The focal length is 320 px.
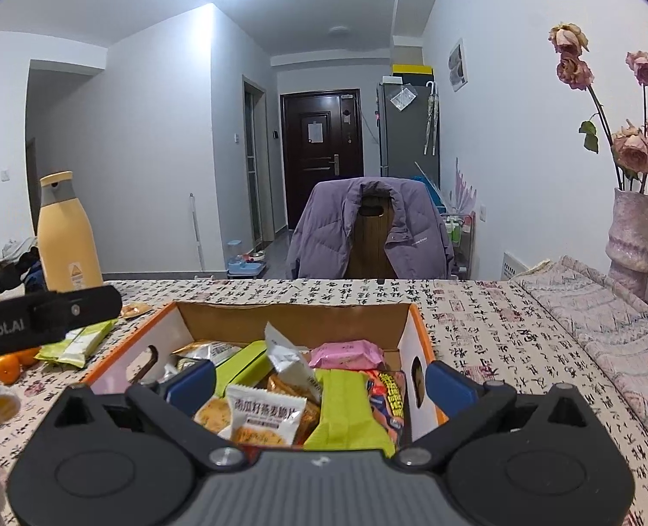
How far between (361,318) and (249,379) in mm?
158

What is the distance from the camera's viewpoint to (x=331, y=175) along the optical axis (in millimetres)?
4715

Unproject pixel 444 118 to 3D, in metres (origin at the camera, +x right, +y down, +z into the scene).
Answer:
(1.044, -1.279, 2.479)

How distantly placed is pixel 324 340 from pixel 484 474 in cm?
37.4

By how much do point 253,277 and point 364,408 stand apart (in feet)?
9.087

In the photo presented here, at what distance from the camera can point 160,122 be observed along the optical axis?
2522 mm

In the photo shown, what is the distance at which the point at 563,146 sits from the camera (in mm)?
824

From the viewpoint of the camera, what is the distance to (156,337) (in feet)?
1.197

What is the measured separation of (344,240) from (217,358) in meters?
0.885

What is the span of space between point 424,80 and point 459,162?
114.9 cm

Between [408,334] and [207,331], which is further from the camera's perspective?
[207,331]

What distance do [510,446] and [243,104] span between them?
3.759 m

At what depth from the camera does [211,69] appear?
93.52 inches

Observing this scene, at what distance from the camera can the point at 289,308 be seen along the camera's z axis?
15.93 inches

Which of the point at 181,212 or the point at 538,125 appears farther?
the point at 181,212

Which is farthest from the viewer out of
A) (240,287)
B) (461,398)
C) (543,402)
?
(240,287)

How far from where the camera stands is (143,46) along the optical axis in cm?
228.9

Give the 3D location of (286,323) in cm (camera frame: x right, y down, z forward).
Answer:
(-4.9, 7.9, 41.1)

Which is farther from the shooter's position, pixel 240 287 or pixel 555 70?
pixel 555 70

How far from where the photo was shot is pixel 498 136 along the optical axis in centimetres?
139.8

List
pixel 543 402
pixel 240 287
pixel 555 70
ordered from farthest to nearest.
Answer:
pixel 555 70
pixel 240 287
pixel 543 402

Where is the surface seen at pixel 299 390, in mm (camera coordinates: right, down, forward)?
(-22, 113, 271)

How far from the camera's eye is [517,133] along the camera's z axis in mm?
1174
